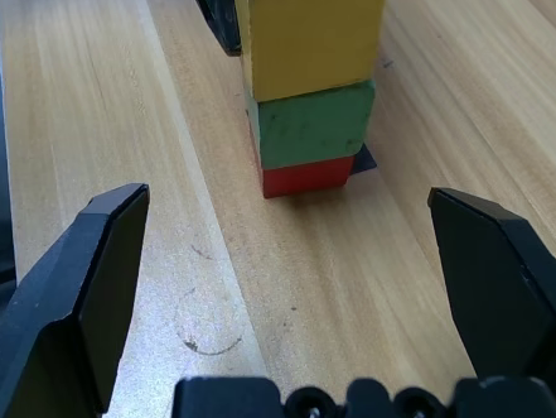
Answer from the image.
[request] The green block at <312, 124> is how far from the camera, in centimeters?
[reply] Around 17.4 centimeters
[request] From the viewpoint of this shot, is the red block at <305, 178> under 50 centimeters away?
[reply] Yep
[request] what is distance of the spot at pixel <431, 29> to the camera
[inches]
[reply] Around 11.3 inches
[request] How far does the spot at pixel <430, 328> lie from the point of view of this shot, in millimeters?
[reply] Around 204 millimeters
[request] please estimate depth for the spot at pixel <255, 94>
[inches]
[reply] Around 6.0 inches
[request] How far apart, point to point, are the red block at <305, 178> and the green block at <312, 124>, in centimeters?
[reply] Around 5.1 centimeters
